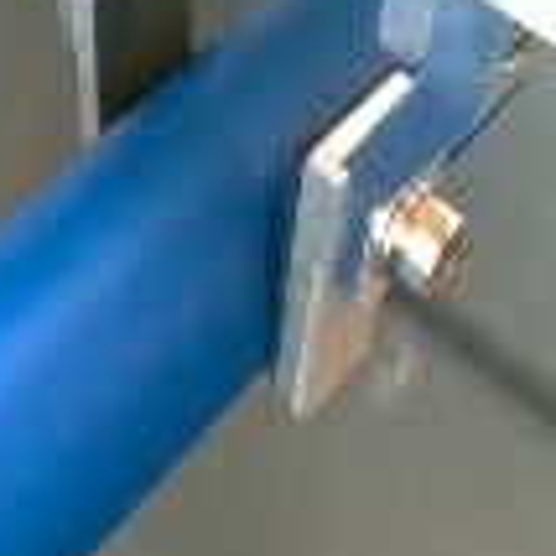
The surface at (x=366, y=288) or the surface at (x=246, y=28): which one is nearer the camera?

surface at (x=366, y=288)

I'm trying to figure out if the surface at (x=106, y=168) or the surface at (x=215, y=527) is closer to the camera. Which?

surface at (x=106, y=168)

which one is more distant the surface at (x=465, y=205) or the surface at (x=28, y=428)

surface at (x=465, y=205)

distance camera the surface at (x=548, y=413)
Measure in cm. Digits only.

40.5

Give an estimate of the distance between the surface at (x=366, y=288) and the surface at (x=106, y=168). Measure in cm. Digits only.

4.3

Judging from the image, how far is the surface at (x=215, y=527) from the surface at (x=548, y=413), in cm? Digits only.

16.5

